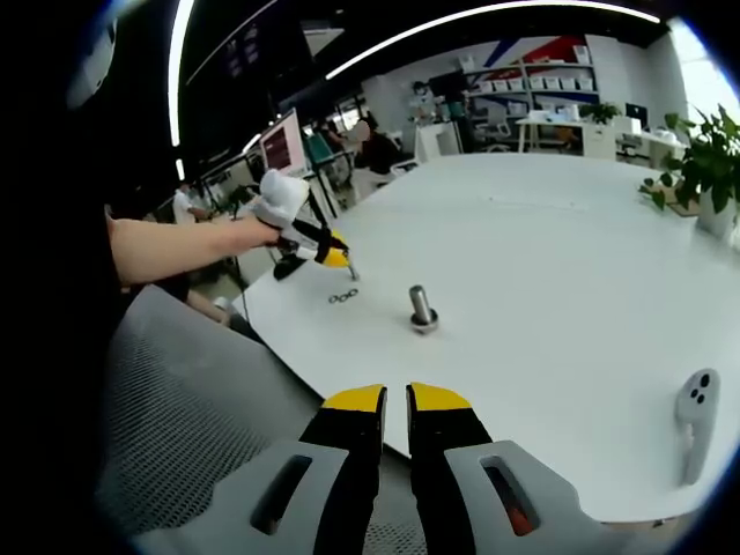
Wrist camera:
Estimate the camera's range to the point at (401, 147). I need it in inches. About 95.9 inches.
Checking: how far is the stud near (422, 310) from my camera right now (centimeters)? About 30.4 centimeters.
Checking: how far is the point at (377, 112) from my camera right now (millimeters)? About 4663 millimeters.
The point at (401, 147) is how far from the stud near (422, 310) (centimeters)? About 259.3 centimeters.
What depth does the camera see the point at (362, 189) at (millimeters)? About 2537 millimeters.
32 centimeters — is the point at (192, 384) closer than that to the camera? Yes.
